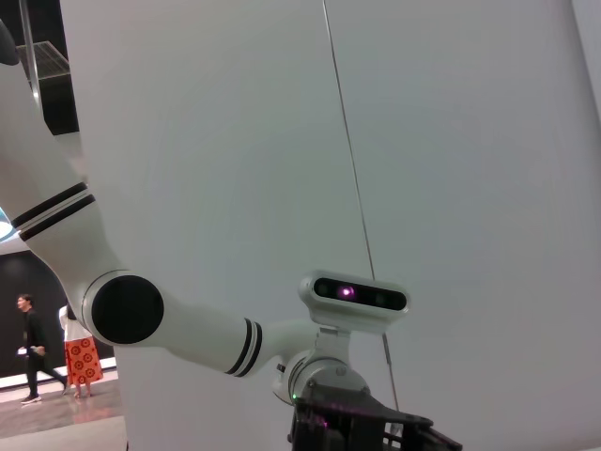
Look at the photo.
(1) More than 100 centimetres between the camera and pixel [547, 56]? (yes/no)
Solution: No.
(2) Which of pixel [159, 73] and pixel [7, 201] is at the front, depth-wise?
Solution: pixel [7, 201]
(3) What distance is there between pixel [7, 201] and pixel [131, 163] in centimetres?
Solution: 41.8
